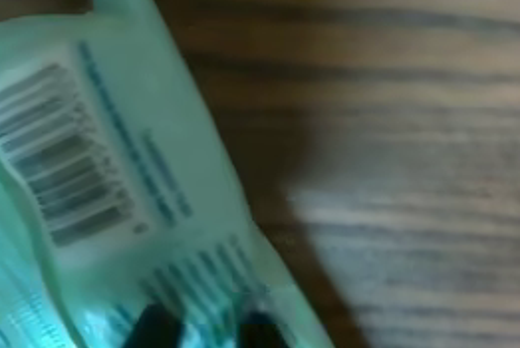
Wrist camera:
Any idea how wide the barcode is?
13mm
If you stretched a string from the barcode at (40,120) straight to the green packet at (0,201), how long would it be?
13mm
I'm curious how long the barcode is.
24mm
